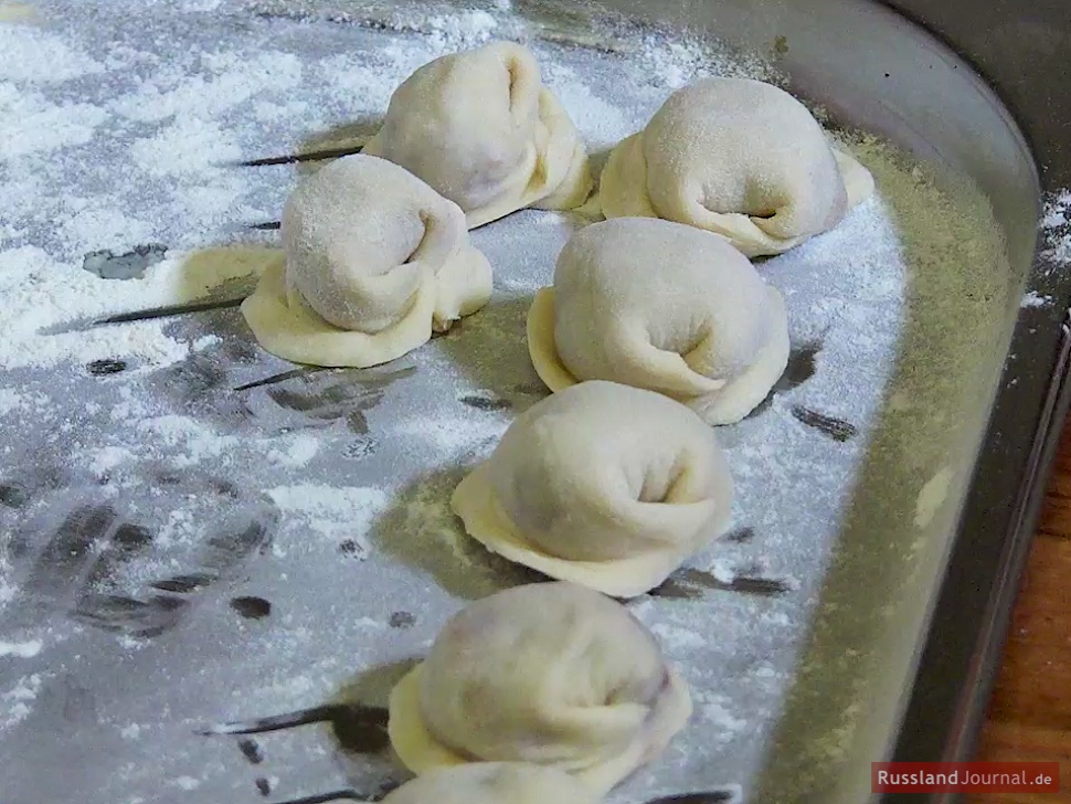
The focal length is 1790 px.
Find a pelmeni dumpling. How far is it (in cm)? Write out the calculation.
Position in the image: (540, 688)
Endpoints: (392, 695), (684, 684)
Span in the image = √((684 - 392)² + (695 - 684)²) = 292 px
True span ≈ 4.2 cm
Depth = focal length · true span / span in the image = 1790 · 4.2 / 292 = 25.7 cm
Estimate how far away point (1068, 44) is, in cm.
34.3
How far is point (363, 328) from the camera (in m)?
0.319
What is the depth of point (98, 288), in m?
0.334
